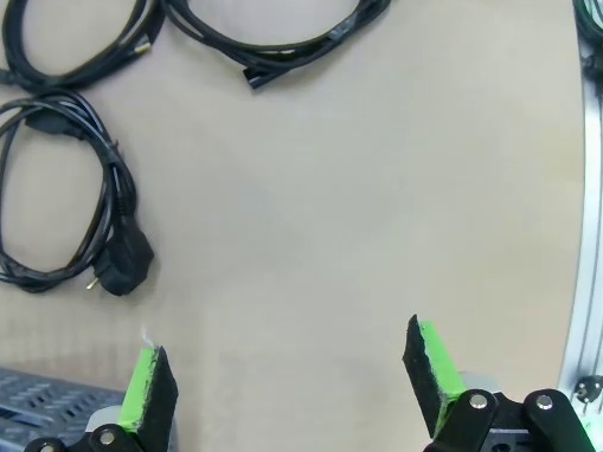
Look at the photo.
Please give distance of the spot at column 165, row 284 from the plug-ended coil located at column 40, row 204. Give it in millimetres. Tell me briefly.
Looks like 125 mm.
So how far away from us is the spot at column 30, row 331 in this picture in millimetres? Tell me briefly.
Around 298 mm.
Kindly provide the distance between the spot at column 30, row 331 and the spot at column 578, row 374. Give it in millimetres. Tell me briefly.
Close to 598 mm.
